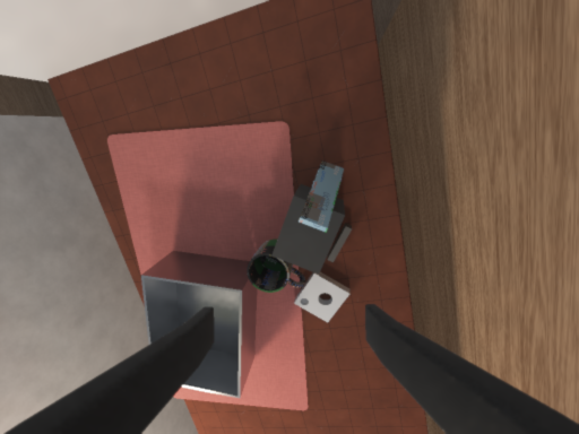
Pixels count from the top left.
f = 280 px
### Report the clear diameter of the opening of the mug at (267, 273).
0.070 metres

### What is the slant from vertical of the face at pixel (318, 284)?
89 degrees

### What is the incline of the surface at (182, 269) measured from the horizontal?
90 degrees

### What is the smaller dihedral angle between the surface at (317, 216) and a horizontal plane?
63 degrees

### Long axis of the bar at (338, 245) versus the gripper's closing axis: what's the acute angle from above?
65 degrees

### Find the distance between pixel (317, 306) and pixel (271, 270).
0.116 metres

